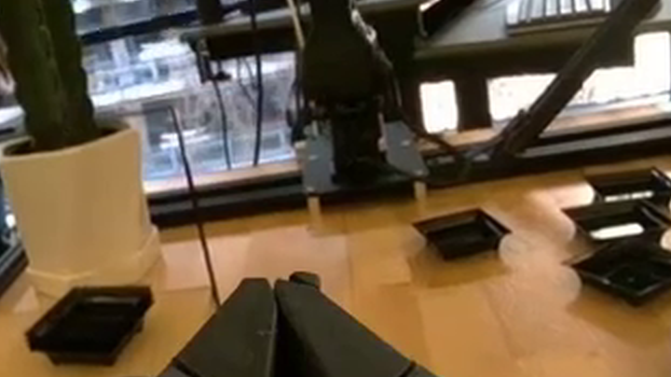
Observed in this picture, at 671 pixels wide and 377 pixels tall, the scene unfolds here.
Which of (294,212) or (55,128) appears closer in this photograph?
(55,128)

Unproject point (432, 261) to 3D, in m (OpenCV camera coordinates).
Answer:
(0.076, 0.060, 0.597)

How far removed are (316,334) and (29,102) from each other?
57.9 cm

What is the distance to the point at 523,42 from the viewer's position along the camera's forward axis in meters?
1.083

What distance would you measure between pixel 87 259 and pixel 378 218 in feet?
0.924

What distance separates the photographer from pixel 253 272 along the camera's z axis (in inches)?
24.35

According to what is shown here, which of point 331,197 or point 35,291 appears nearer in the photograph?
point 35,291

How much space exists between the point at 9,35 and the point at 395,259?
1.257 feet

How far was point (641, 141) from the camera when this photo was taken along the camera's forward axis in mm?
753

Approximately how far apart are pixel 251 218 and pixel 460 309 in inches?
11.47

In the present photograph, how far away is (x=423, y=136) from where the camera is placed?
819 mm

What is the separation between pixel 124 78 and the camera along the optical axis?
10.156ft

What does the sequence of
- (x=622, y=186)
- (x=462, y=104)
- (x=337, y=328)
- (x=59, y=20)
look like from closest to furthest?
(x=337, y=328) < (x=59, y=20) < (x=622, y=186) < (x=462, y=104)

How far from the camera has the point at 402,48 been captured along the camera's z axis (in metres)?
1.157

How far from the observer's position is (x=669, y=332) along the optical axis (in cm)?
46.9

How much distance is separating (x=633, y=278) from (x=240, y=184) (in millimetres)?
420

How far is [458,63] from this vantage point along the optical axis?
112.6 cm

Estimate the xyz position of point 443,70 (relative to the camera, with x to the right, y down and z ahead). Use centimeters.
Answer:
(16.2, -18.6, 114.0)

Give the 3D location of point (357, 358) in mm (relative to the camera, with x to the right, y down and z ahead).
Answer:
(2, 18, 77)

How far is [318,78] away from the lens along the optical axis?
2.273 feet

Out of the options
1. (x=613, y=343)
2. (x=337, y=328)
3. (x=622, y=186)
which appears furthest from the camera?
(x=622, y=186)

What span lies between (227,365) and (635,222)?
58.5 centimetres
